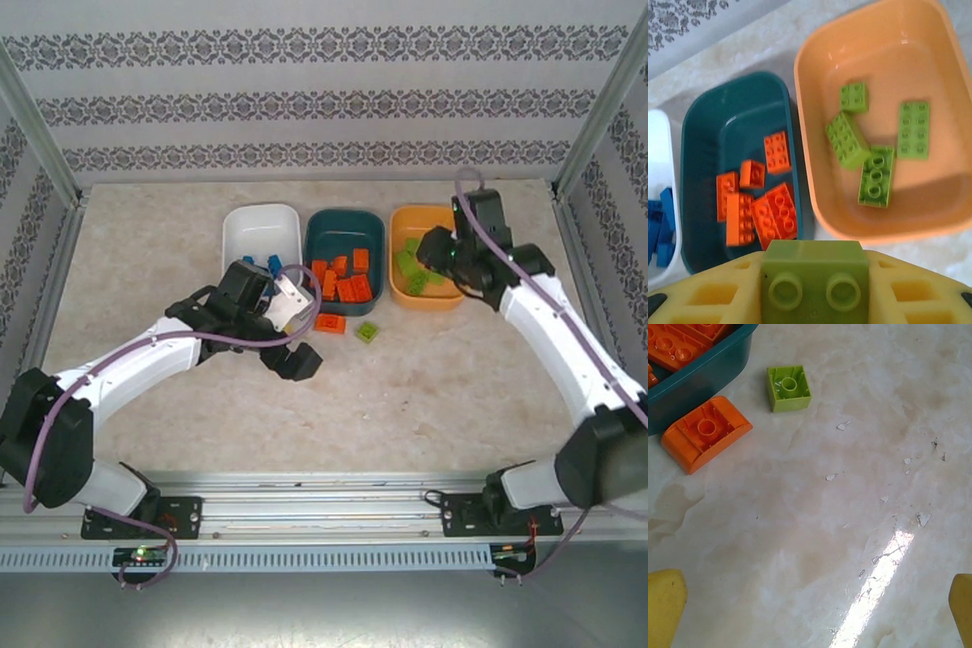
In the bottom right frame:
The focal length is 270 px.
What horizontal-and-vertical displacement aligns the gripper with the teal tray at (679, 401) (mm)? Answer in a sentence. Answer: Jog 94 millimetres to the left and 47 millimetres up.
Range to the orange brick at (706, 432) (mm)? Answer in a sentence. Answer: It's about 197 millimetres away.
How far left or right, up or down, and forward or back must the fingertips move to reach the small green brick at (788, 388) (mm)? Answer in a sentence. Answer: Travel 26 millimetres to the left, 49 millimetres up and 175 millimetres forward.
Looking at the image, how far left or right of the fingertips is the orange brick at (706, 432) (mm)? Tell me briefly. Answer: Should be 83 millimetres to the left.
